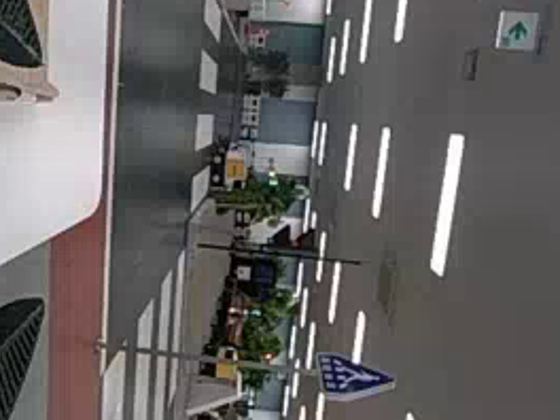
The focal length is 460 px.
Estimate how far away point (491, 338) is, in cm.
316.2
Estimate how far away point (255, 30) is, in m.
14.130
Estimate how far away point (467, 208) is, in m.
3.722
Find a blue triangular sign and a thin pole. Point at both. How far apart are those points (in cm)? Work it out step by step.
Blue triangular sign: at (351, 380), depth ~ 293.7 cm
Thin pole: at (278, 368), depth ~ 310.1 cm
Difference in the image plane ~ 44.4 cm
Depth difference = 310.1 - 293.7 = 16.4 cm
Straight-line distance = sqrt(difference in the image plane**2 + depth difference**2) = sqrt(44.4**2 + 16.4**2) = 47.3 cm
